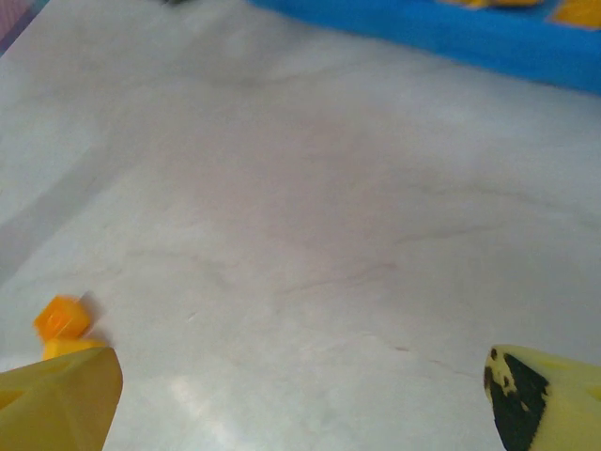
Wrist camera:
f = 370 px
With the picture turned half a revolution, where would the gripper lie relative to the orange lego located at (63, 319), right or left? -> left
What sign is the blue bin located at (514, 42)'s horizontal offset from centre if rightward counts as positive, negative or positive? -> positive
